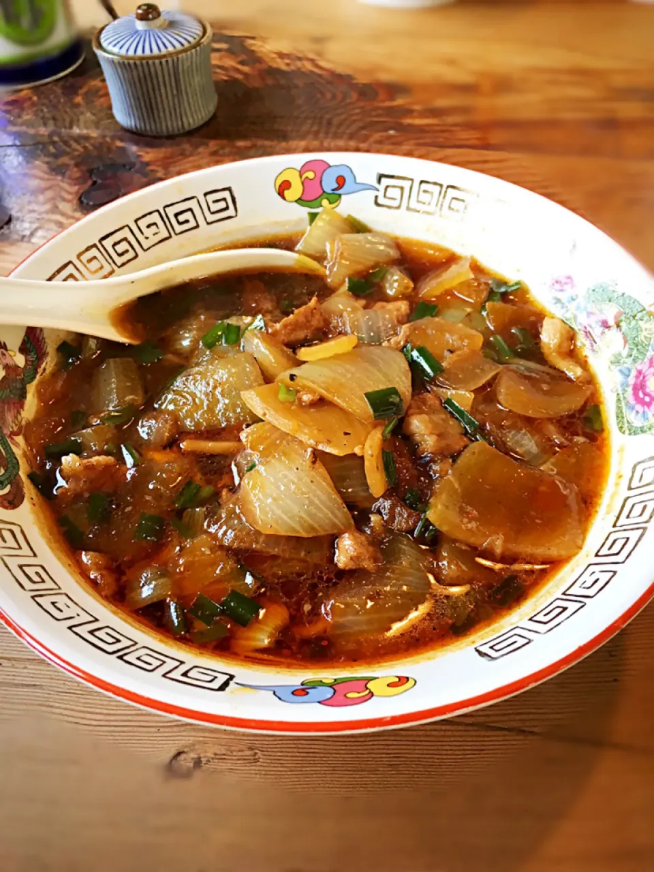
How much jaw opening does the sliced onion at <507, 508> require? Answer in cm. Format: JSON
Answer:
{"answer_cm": 3.1}
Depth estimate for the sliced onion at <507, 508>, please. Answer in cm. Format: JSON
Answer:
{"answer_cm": 29.7}
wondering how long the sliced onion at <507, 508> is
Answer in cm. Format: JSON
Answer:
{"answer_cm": 4.9}
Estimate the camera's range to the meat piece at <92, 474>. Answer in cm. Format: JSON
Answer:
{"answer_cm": 31.5}
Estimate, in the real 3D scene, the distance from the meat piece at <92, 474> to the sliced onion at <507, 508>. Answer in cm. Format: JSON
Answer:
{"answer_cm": 14.0}
